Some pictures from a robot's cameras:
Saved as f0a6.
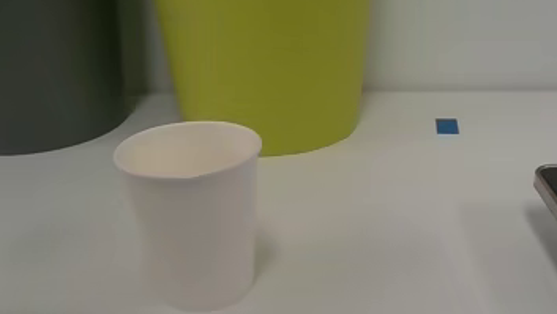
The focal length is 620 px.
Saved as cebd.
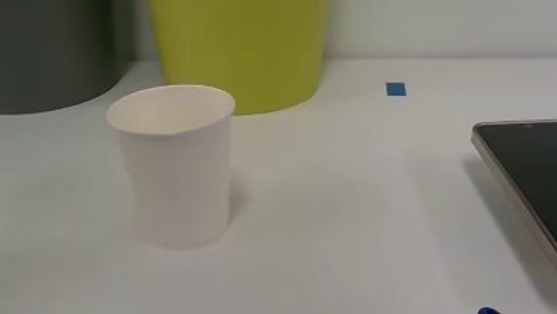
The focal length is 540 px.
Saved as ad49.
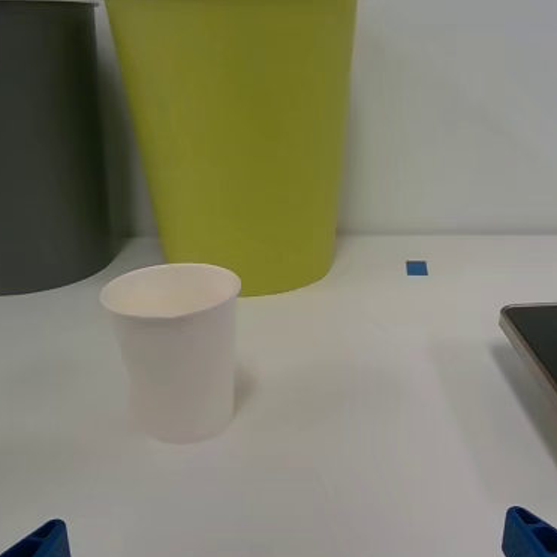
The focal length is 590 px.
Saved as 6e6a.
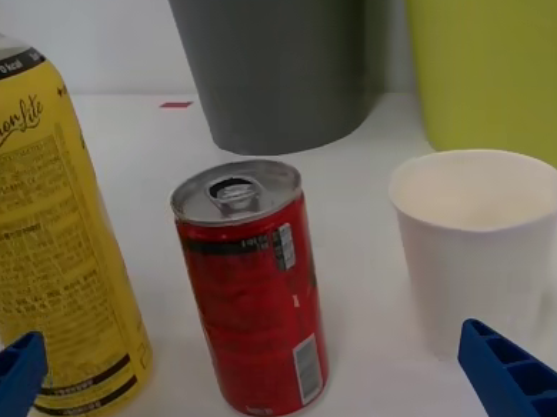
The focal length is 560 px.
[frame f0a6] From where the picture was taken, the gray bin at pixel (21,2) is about 46.4 cm away.
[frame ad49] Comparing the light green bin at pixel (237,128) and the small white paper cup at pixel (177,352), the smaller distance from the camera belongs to the small white paper cup.
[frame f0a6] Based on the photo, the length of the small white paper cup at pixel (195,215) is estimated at 10.0 cm.
